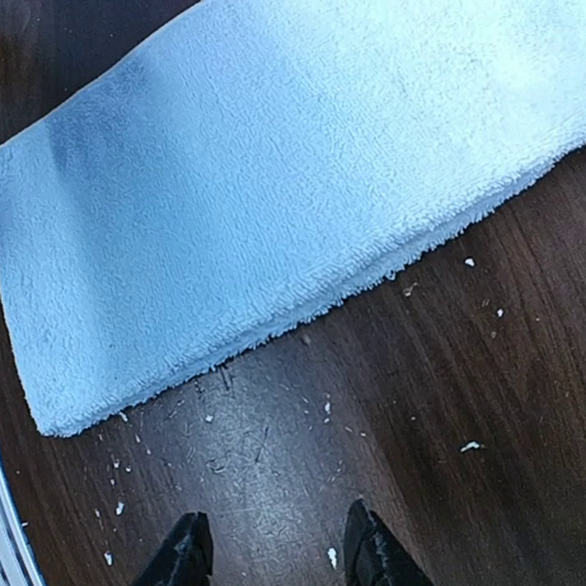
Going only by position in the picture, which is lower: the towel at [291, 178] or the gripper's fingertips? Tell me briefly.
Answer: The gripper's fingertips are lower in the picture.
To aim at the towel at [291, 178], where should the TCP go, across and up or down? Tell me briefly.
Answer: I'd say 0.005 m right and 0.066 m up.
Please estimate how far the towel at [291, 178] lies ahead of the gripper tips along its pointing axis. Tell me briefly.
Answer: 0.103 m ahead.
